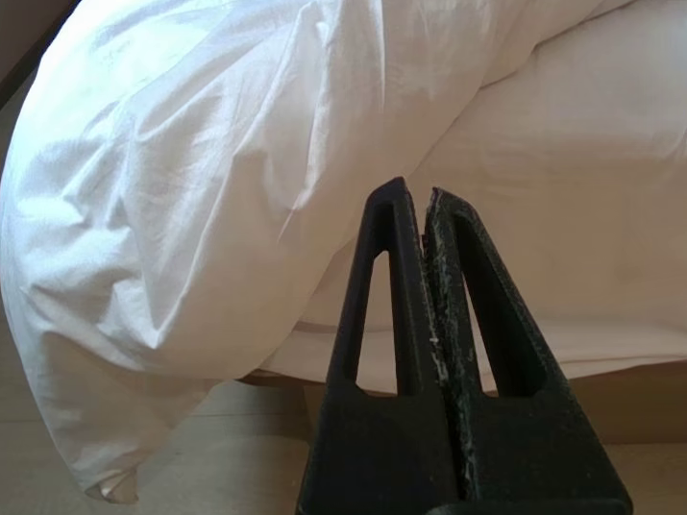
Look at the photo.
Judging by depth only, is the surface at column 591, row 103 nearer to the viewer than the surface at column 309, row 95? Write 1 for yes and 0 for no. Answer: 0
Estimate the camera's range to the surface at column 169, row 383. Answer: I'd estimate 54 centimeters.
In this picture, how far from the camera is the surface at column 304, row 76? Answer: The surface at column 304, row 76 sits about 38 centimeters away.
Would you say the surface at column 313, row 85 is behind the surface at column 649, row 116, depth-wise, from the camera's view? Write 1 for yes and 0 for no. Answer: 0
